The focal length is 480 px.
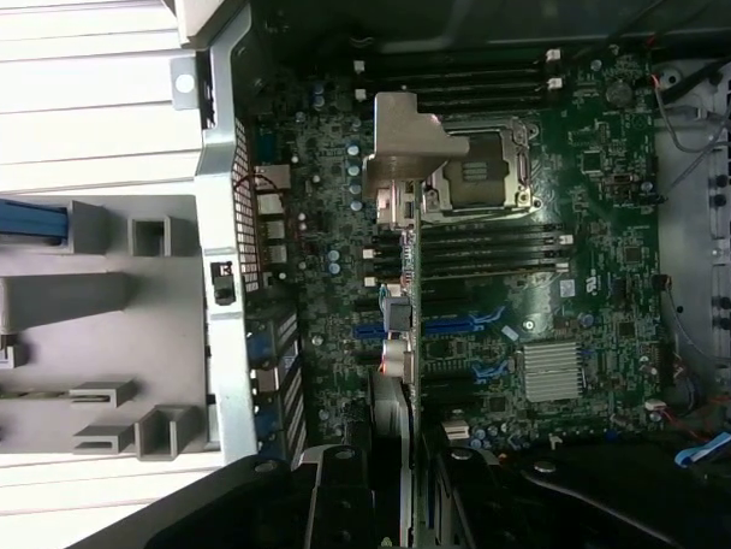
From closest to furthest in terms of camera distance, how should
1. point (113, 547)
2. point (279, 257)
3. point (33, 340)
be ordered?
point (113, 547)
point (279, 257)
point (33, 340)

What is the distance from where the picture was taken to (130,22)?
37.4 centimetres

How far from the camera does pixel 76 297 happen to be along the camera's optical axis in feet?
0.99

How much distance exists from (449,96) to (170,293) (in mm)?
266

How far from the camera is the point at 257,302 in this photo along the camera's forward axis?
0.31m

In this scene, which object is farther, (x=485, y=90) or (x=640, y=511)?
(x=485, y=90)

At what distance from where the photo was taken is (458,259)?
363mm

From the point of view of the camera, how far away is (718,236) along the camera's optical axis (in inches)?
15.06

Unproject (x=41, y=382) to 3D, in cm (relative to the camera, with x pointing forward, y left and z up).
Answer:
(37.7, 26.1, -8.7)

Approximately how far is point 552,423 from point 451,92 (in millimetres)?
269

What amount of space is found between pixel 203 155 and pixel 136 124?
0.653ft

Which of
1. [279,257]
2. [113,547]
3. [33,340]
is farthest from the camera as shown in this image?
[33,340]

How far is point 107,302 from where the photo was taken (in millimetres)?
349

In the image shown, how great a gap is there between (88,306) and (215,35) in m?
0.20

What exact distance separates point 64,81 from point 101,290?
0.18 m

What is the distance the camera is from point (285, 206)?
0.34 m

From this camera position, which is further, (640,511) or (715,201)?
(715,201)

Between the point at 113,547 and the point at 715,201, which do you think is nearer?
the point at 113,547

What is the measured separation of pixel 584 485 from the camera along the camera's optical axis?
9.4 cm

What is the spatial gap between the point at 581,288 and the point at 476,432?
0.14 metres

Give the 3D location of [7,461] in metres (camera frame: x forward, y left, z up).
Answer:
(0.386, 0.297, -0.155)

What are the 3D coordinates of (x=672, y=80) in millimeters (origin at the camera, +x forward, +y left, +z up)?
(378, -247, 156)

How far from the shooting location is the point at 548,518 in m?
0.10
